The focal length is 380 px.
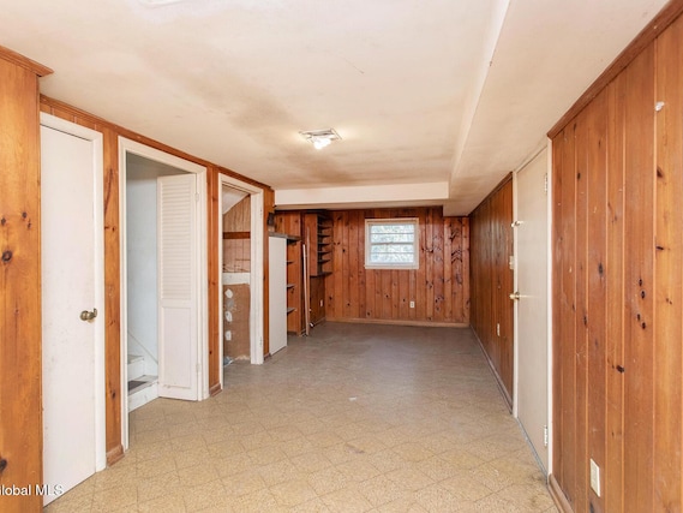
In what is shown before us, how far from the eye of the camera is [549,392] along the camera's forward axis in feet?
6.87

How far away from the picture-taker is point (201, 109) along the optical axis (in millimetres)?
2021

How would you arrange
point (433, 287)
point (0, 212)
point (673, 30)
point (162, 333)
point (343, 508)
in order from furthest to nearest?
1. point (433, 287)
2. point (162, 333)
3. point (343, 508)
4. point (0, 212)
5. point (673, 30)

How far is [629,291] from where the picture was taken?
1246 mm

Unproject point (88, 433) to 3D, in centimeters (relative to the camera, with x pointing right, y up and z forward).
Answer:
(-142, -99, 206)

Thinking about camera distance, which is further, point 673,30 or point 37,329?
point 37,329

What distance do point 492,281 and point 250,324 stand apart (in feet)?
8.79

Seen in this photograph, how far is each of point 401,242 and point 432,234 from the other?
0.54 meters

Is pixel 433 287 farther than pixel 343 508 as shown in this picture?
Yes

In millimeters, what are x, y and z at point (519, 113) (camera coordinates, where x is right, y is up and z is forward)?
(795, 641, 1724)

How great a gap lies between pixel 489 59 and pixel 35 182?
1.85m

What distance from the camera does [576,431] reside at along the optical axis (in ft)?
5.62

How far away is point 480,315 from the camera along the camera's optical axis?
5072mm

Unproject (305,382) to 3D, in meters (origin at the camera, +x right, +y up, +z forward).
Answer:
(-0.35, -1.22, 3.62)

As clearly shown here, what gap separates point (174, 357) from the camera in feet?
10.5

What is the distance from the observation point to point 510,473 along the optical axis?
215 centimetres

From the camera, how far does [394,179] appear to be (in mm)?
4016

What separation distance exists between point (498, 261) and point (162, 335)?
3160 millimetres

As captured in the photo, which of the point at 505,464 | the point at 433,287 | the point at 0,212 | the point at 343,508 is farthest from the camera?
the point at 433,287

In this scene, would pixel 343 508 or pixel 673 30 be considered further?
pixel 343 508

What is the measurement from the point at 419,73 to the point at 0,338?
6.62 feet

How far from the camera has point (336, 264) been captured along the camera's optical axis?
6939 millimetres

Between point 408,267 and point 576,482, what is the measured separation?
197 inches
